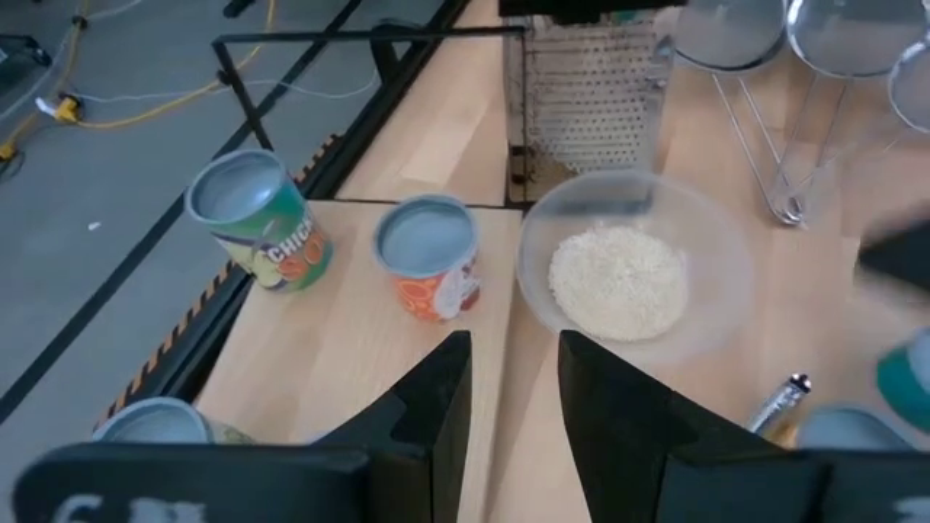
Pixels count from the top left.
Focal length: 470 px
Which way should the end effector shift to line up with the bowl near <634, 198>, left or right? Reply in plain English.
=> The answer is right.
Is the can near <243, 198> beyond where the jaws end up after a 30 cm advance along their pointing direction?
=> no
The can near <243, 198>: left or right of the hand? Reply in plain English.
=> Left, that's it.
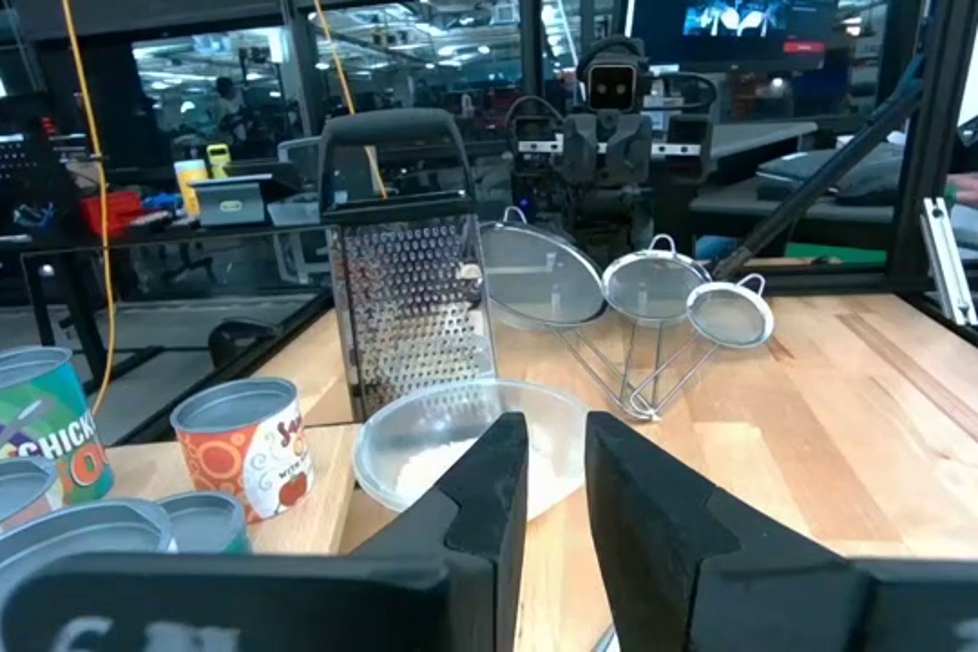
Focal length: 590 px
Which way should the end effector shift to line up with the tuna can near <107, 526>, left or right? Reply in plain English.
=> The answer is left.
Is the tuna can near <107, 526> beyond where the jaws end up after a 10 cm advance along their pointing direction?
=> no
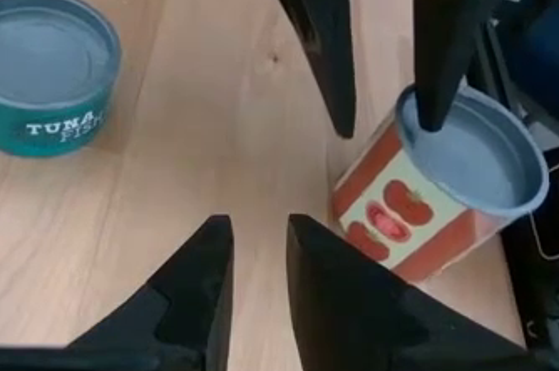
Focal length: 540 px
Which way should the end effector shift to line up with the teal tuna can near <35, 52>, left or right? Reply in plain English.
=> The answer is left.
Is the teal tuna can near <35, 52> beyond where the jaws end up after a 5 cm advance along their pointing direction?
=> yes
